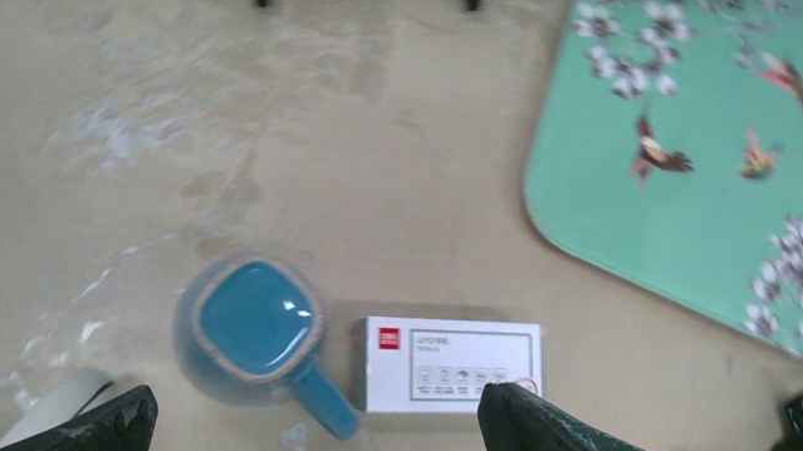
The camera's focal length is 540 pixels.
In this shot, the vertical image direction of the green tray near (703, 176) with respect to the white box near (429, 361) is up.
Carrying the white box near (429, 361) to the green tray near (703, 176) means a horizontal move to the right in the frame.
